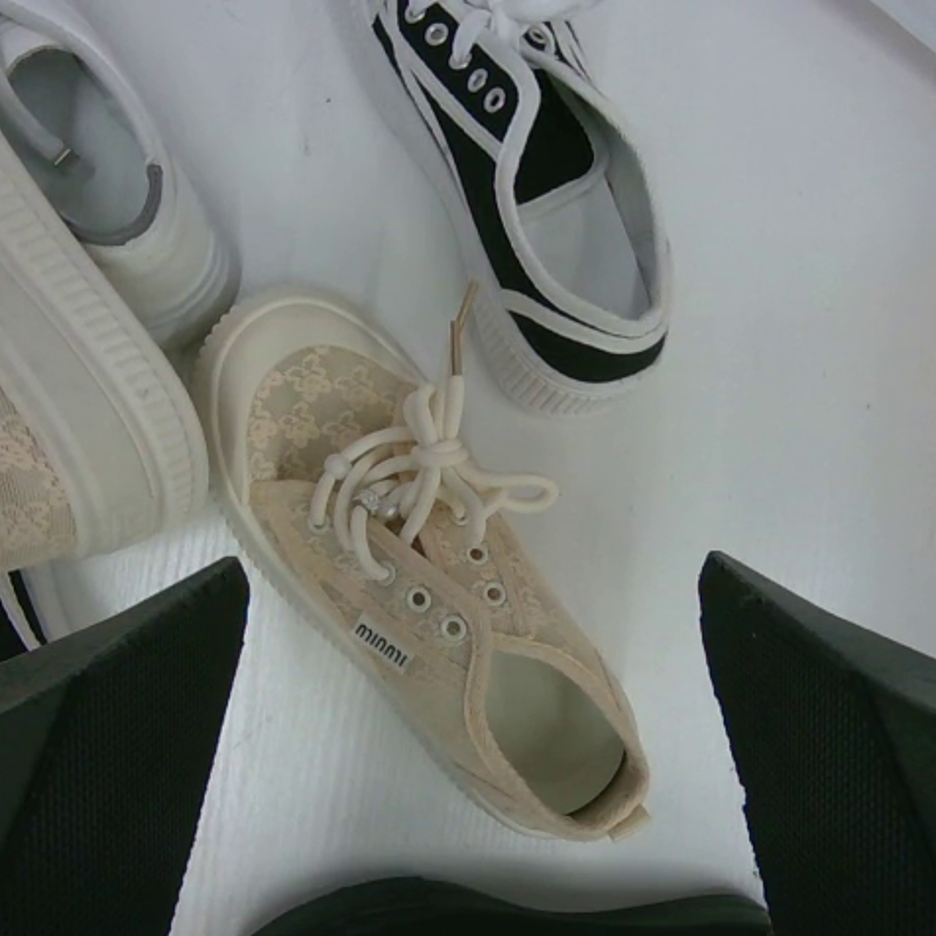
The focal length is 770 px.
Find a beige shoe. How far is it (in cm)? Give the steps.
Position in the image: (356, 500)
Edges: (271, 297), (588, 839)
Size in pixels = √((588 − 271)² + (839 − 297)²) = 628 px
Actual size ≈ 22.4 cm
Depth = focal length × actual size ÷ size in pixels = 770 × 22.4 ÷ 628 = 27.5 cm
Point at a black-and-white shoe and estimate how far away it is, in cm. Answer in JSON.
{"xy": [488, 93], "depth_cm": 27.4}
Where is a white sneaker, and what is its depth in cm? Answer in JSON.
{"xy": [38, 67], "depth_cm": 26.9}
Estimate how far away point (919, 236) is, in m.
0.41
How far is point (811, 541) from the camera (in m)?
0.38
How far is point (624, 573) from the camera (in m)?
0.36
